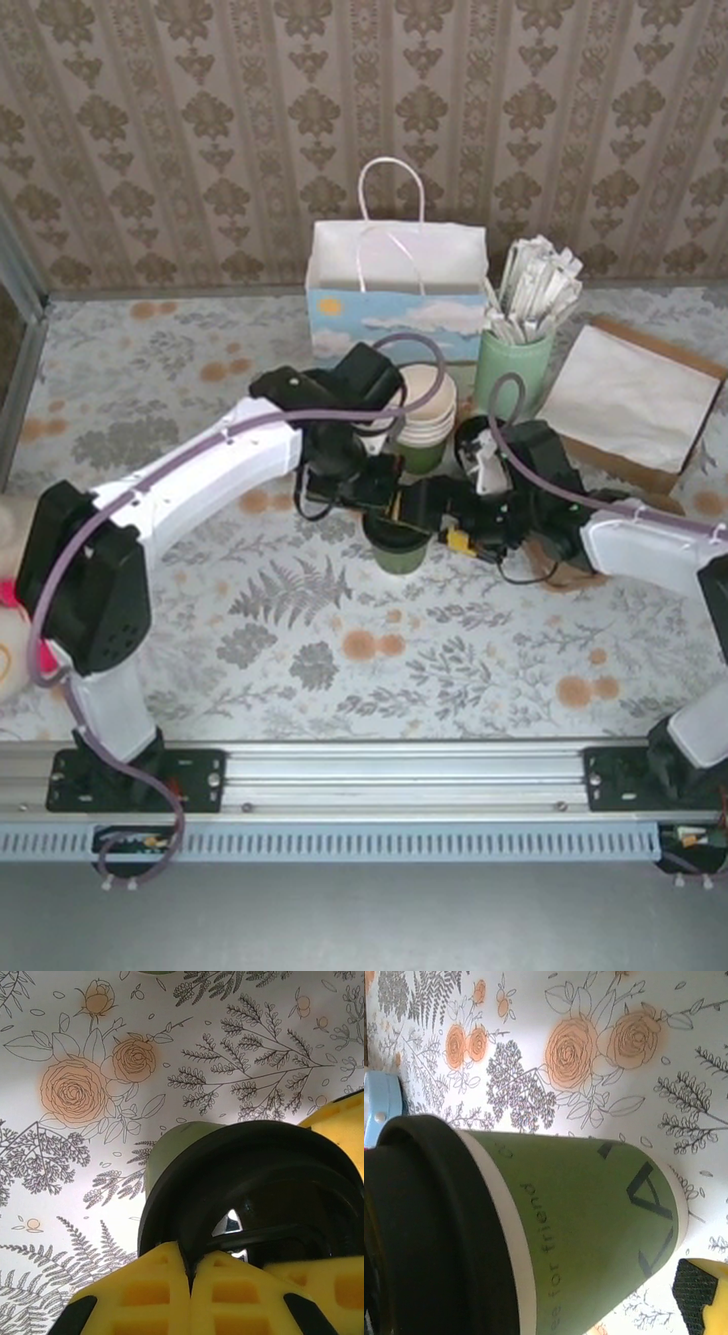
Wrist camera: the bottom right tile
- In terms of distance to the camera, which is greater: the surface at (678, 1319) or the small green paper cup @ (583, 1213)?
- the surface at (678, 1319)
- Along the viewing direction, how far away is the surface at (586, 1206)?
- 8.7 cm
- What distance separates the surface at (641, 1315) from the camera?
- 16.2 cm
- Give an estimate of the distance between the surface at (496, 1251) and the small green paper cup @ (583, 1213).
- 3.1 cm
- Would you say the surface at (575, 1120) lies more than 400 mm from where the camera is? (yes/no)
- no
